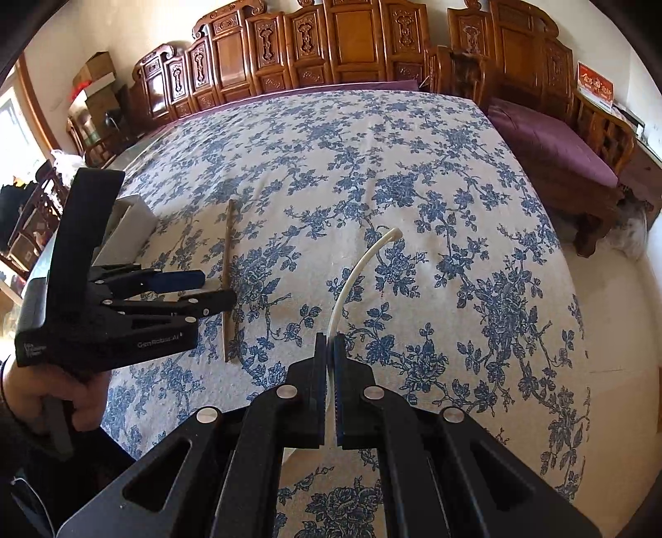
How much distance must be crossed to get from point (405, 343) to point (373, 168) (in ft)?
0.73

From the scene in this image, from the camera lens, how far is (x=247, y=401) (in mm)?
163

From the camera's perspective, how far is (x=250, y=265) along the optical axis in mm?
234

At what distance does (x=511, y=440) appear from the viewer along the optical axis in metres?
0.12

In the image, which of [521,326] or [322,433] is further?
[521,326]

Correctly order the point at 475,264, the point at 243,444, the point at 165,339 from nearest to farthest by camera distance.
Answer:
the point at 243,444
the point at 165,339
the point at 475,264

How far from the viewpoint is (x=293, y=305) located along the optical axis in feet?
0.67

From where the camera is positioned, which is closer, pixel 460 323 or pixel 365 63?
pixel 460 323

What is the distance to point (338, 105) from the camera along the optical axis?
46.2 cm

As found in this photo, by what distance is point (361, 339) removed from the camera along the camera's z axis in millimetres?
179

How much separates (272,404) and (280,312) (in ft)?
0.43

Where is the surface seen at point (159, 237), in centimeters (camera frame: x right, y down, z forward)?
(-23.5, -5.7, 29.2)

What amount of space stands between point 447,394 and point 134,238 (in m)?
0.39

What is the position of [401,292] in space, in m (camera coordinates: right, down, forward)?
(0.057, 0.010, 0.196)

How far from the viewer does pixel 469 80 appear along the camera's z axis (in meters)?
0.56

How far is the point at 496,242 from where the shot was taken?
20.8cm

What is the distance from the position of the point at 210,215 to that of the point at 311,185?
0.13m

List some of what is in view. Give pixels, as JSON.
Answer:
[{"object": "pale floor", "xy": [620, 331]}, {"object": "purple-cushioned bench", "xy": [550, 141]}, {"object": "white plastic spoon", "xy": [356, 272]}]
